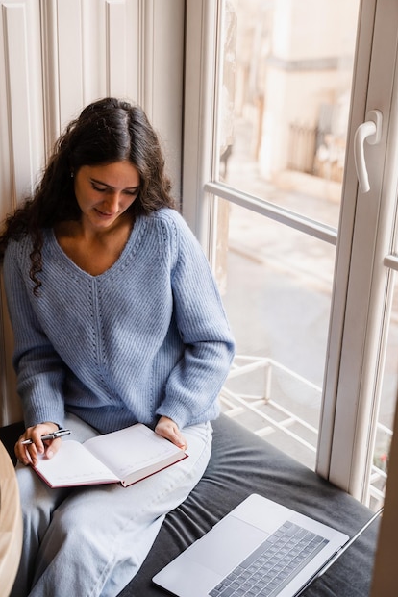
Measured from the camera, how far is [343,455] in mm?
1772

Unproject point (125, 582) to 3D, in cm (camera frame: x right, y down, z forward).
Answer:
(-14, 54, 151)

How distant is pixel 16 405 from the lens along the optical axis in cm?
202

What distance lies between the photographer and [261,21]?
1.82 m

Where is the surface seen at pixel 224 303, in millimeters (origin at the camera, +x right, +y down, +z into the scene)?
(71, 13, 2228)

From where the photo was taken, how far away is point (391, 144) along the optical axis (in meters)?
1.49

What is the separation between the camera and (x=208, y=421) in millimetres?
1870

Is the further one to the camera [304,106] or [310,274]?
[310,274]

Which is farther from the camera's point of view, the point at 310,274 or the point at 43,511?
the point at 310,274

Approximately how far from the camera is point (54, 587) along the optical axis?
1435mm

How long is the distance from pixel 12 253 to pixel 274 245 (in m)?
0.73

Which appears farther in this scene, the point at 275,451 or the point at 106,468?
the point at 275,451

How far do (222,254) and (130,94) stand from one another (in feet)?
1.61

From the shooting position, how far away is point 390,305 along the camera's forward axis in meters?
1.62

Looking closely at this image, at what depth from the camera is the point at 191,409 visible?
1.77 m

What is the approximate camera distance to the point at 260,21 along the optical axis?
1.82m

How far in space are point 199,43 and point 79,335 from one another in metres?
0.77

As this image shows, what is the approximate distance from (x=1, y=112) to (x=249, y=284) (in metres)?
1.10

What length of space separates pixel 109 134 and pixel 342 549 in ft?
3.14

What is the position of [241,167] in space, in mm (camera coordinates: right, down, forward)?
(107, -327, 1985)

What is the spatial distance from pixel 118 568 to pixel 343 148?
95cm
